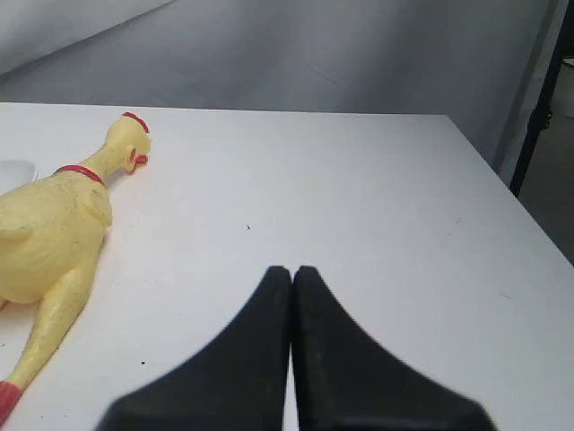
<question>Does the chicken located at [49, 239] appear on the left or right relative to the tool tip?</question>
<answer>Hmm, left.</answer>
<question>For this image, determine the depth of the chicken located at [49, 239].</question>
<answer>Its depth is about 12.4 inches.</answer>
